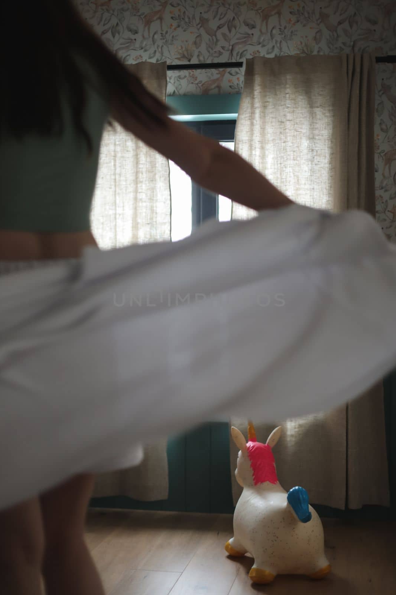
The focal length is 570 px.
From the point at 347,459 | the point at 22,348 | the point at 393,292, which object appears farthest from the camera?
the point at 347,459

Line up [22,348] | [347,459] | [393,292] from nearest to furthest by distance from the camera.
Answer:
[22,348], [393,292], [347,459]

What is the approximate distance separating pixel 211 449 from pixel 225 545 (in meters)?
0.60

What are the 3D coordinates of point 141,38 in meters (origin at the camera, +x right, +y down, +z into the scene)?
(-0.29, -1.35, 2.98)

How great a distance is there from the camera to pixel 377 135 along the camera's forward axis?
2.78 metres

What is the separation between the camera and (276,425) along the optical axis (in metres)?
2.69

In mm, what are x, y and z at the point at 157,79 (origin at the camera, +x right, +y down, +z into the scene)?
(-199, -1076, 2823)

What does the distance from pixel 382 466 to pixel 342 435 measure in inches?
9.3

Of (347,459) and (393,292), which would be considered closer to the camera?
(393,292)

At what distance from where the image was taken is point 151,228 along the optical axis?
2.81m

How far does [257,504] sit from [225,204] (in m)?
1.54

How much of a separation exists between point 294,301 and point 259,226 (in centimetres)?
10

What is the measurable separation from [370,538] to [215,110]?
213 centimetres

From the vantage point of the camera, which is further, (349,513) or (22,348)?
(349,513)

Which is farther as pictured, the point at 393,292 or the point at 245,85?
the point at 245,85

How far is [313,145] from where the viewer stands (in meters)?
2.71

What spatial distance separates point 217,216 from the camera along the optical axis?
2989mm

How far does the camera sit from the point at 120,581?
6.46ft

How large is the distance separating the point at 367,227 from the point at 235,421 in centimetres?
204

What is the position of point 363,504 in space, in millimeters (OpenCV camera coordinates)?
(764, 955, 2636)

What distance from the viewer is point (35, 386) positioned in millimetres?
601

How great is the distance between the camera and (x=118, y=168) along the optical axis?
284cm

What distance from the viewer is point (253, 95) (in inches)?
108
